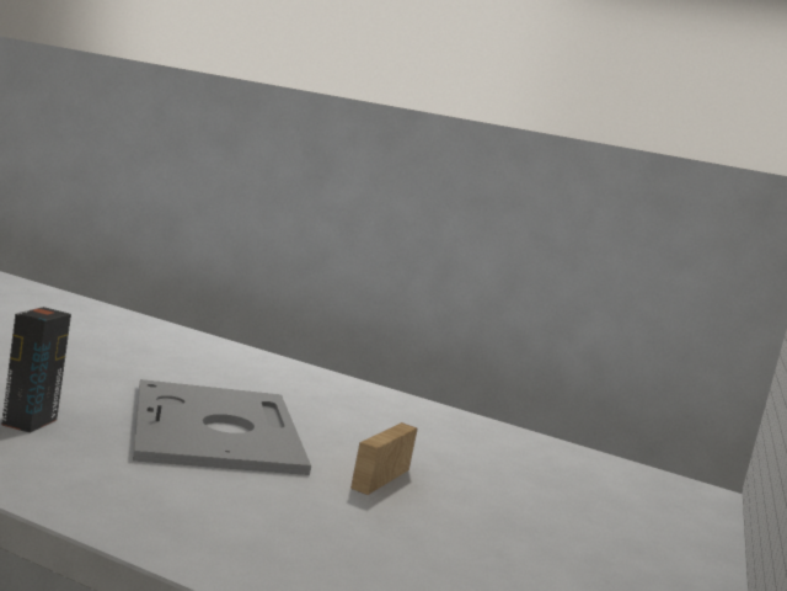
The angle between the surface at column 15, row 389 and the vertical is 0°.
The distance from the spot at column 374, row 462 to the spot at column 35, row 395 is 30.7 cm.
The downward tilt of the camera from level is 9°.
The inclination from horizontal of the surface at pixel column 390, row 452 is 90°.
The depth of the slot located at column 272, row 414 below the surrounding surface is 0.6 cm.
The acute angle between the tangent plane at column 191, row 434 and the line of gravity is 90°.
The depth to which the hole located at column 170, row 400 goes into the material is 0.3 cm.
